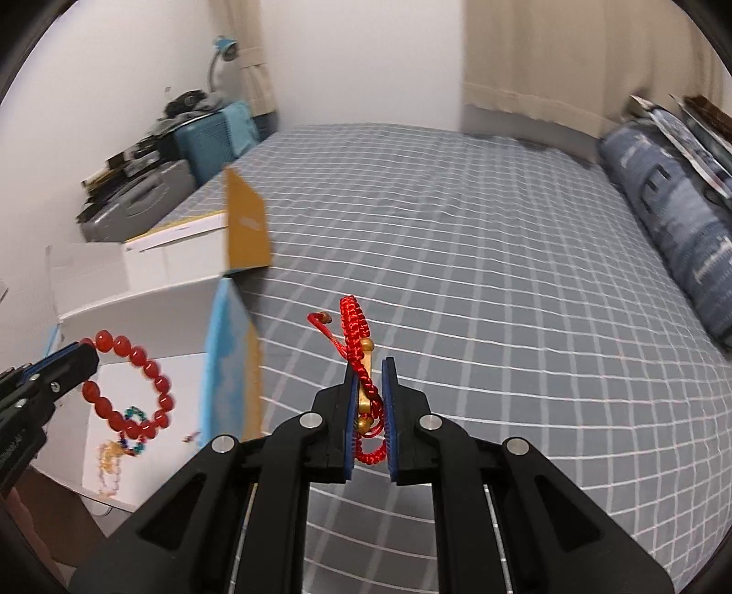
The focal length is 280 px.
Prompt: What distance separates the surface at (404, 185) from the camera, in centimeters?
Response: 70 cm

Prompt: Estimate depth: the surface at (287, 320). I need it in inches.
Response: 15 in

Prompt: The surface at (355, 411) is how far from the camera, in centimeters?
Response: 9 cm

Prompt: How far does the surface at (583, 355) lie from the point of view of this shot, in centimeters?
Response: 30 cm

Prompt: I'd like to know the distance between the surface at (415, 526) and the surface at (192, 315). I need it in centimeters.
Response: 32 cm

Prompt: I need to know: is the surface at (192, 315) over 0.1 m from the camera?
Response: yes

